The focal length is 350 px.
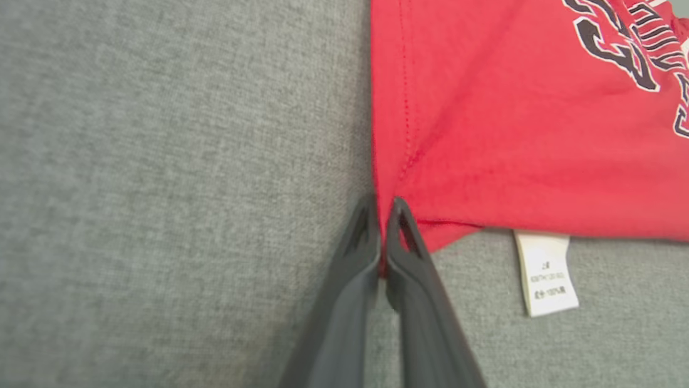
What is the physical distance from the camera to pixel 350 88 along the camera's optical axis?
0.107 meters

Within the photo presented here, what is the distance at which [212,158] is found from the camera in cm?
8.4

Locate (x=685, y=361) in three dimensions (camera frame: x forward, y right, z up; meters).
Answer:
(0.134, 0.148, -0.073)

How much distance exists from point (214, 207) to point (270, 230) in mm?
14

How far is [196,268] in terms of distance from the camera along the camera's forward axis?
0.076 meters

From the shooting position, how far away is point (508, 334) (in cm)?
10.2

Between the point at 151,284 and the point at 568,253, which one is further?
the point at 568,253

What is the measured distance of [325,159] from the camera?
0.315ft

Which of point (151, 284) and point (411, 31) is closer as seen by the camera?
point (151, 284)

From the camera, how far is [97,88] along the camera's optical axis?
0.260 ft

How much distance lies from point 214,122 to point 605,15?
0.912 ft

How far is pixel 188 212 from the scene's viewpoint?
7.9 centimetres

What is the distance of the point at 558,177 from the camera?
0.439 feet

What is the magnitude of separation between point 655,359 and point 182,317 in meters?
0.172

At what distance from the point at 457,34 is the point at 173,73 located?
0.365 ft

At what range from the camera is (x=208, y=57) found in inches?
3.62

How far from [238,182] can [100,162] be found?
0.091 ft

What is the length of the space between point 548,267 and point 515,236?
16 mm

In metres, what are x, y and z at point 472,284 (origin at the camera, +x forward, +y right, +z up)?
(0.103, 0.039, -0.027)

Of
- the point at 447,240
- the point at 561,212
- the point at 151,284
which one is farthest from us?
the point at 561,212

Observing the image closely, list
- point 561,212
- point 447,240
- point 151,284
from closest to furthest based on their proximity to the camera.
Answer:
point 151,284 < point 447,240 < point 561,212

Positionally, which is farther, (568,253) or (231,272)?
(568,253)

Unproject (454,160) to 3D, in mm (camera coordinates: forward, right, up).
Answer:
(116, 38, 11)
